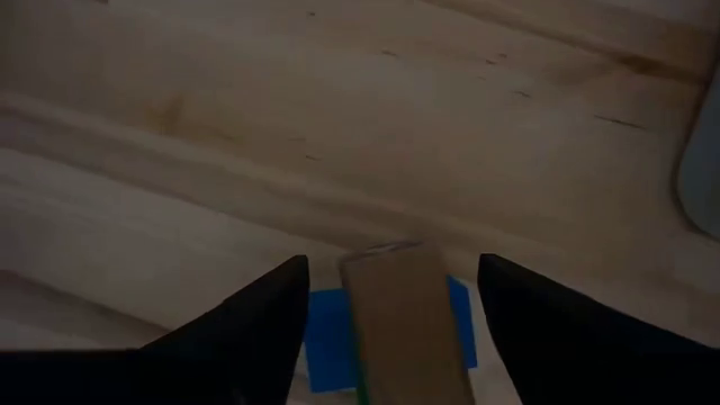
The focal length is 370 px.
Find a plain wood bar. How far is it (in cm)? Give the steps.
Location: (399, 315)
Edges: (357, 340), (454, 318)
Span in pixels = sqrt((454 - 357)**2 + (340 - 318)**2) = 99 px
Actual span ~ 2.4 cm
Depth = focal length * actual span / span in pixels = 370 * 2.4 / 99 = 9.0 cm
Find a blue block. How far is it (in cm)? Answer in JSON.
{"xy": [321, 339], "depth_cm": 12.9}
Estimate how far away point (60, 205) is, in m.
0.152
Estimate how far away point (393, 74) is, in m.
0.158
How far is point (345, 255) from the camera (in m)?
0.158
